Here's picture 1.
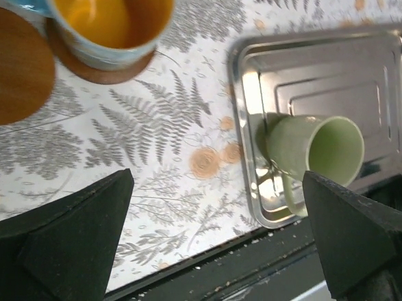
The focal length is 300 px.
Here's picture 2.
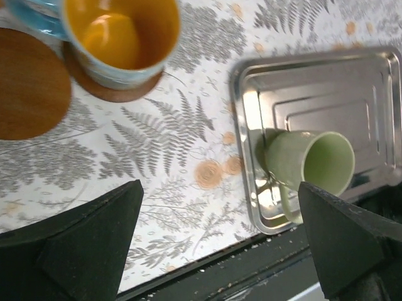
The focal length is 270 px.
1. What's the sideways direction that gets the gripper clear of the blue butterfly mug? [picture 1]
Right
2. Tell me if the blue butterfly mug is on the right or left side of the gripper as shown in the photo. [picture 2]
Left
